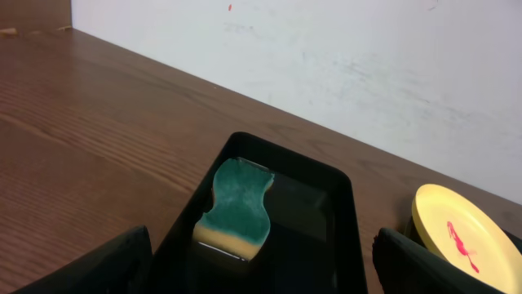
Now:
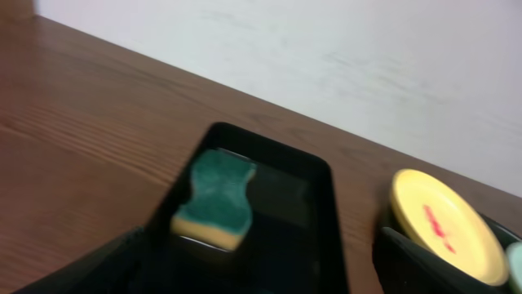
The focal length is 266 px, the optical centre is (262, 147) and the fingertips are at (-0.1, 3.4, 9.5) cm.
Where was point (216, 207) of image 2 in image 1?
[235, 216]
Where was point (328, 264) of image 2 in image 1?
[346, 277]
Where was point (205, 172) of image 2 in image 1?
[226, 181]
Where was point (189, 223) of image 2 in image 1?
[210, 231]
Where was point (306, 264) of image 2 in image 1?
[324, 276]
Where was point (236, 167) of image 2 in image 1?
[255, 176]
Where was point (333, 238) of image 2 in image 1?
[351, 251]
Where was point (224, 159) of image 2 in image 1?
[244, 169]
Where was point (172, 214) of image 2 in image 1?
[196, 222]
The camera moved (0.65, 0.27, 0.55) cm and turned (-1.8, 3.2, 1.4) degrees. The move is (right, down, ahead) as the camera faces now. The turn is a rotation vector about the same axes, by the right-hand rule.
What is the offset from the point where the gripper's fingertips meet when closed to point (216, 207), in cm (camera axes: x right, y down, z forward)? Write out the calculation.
In image 1: (235, 216)
Lens distortion: small
Without the rotation = (235, 216) rotated by (1.8, -3.2, -1.4) degrees = (222, 208)
Disparity in x = 222 - 216 = 6 px, too small to triangulate
Depth by eye ≈ 27.1 cm
Right of the camera = (x - centre x) · depth / focal length = (216 - 262) · 27.1 / 266 = -4.7 cm
Down from the camera = (y - centre y) · depth / focal length = (207 - 147) · 27.1 / 266 = 6.1 cm
Offset = (right, down, depth) - fingertips = (-4.7, 6.1, 27.1) - (-0.1, 3.4, 9.5) = (-4.6, 2.7, 17.6) cm
If I closed now, would that point be between the fingertips? no
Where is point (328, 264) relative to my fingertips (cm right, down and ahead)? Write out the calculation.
In image 1: (346, 277)
Lens distortion: small
Without the rotation = (346, 277) rotated by (1.8, -3.2, -1.4) degrees = (332, 263)
Disparity in x = 332 - 328 = 4 px, too small to triangulate
Depth by eye ≈ 27.4 cm
Right of the camera = (x - centre x) · depth / focal length = (328 - 262) · 27.4 / 266 = 6.8 cm
Down from the camera = (y - centre y) · depth / focal length = (264 - 147) · 27.4 / 266 = 12.1 cm
Offset = (right, down, depth) - fingertips = (6.8, 12.1, 27.4) - (-0.1, 3.4, 9.5) = (6.9, 8.7, 17.9) cm
If I closed now, would that point be between the fingertips? no
